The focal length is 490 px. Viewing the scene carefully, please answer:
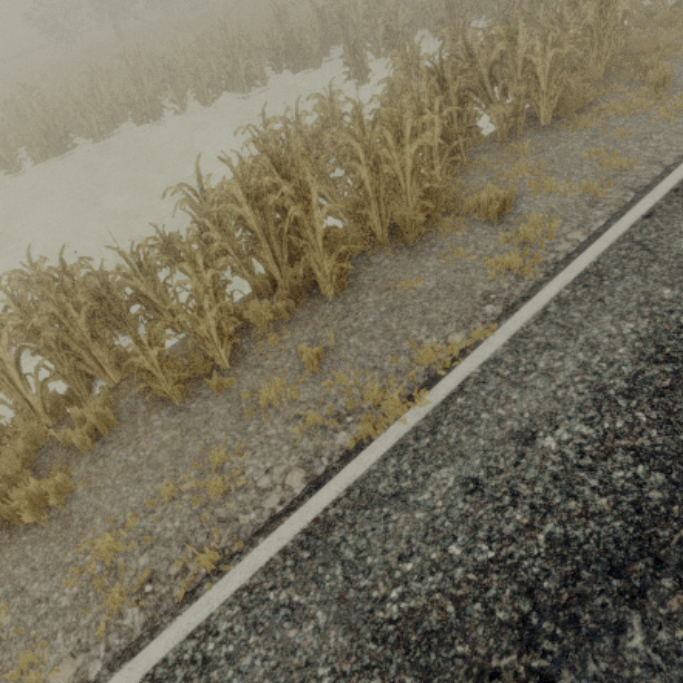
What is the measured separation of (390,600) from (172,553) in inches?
77.5

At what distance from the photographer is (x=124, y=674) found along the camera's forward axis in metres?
3.55

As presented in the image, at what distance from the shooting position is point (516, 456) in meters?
4.28

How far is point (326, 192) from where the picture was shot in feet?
27.4

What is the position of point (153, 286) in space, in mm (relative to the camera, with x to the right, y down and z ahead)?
(-2759, -806, 6913)

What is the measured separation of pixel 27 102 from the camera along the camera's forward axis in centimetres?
1594

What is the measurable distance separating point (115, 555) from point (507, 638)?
3.27 meters

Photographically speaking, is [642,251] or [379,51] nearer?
[642,251]

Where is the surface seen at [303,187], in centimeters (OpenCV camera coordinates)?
(-45, -176, 555)

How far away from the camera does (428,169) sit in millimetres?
7042

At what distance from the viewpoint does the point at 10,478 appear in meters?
5.04

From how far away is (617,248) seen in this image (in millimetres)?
6049

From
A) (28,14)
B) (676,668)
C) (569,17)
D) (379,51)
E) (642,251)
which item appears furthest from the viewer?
(28,14)

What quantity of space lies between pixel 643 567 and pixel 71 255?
11614mm

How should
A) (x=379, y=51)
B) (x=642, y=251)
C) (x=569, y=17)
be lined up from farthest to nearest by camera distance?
1. (x=379, y=51)
2. (x=569, y=17)
3. (x=642, y=251)

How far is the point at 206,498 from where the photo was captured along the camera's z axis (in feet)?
15.4

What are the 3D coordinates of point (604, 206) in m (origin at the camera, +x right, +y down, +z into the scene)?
(3.45, -1.82, 6.96)

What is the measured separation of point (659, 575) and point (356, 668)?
2014 millimetres

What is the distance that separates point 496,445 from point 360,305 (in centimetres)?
263

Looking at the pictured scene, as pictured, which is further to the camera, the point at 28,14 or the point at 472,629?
the point at 28,14

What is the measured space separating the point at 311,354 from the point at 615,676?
3.53m

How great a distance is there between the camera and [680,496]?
3.82 meters
